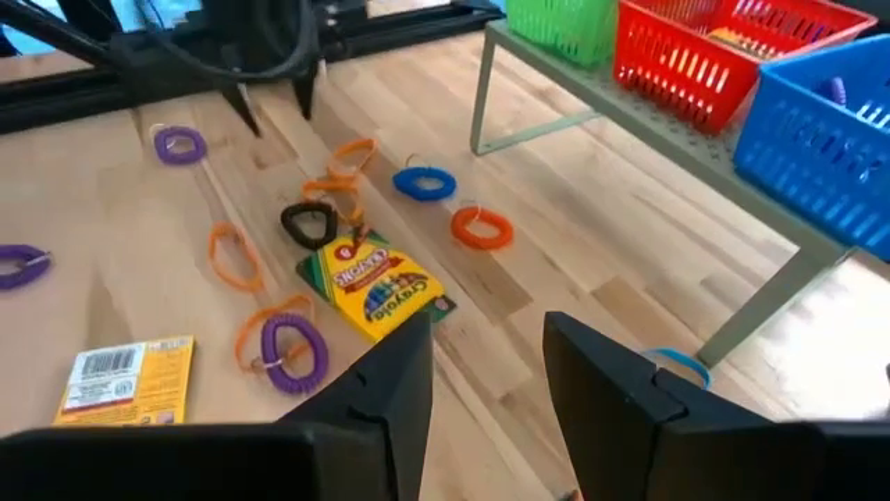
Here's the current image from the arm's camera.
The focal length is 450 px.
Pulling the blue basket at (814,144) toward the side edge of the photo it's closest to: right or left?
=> right
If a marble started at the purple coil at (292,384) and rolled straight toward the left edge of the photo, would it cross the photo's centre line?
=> no
